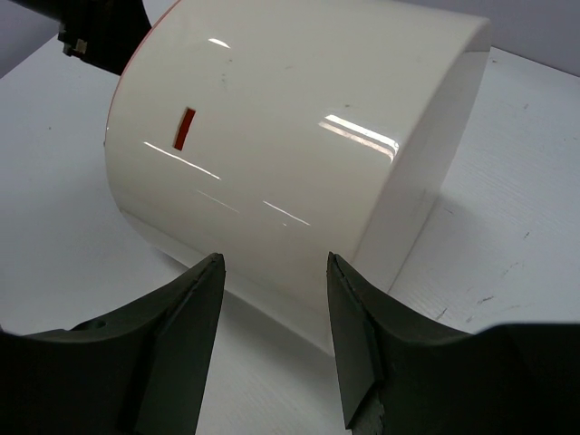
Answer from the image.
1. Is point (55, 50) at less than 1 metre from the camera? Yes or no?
yes
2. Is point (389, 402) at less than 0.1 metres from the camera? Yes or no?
yes
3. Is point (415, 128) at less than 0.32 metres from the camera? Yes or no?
yes
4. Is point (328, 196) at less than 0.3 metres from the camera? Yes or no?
yes
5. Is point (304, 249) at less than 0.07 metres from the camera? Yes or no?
no
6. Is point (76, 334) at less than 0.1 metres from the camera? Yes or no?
yes
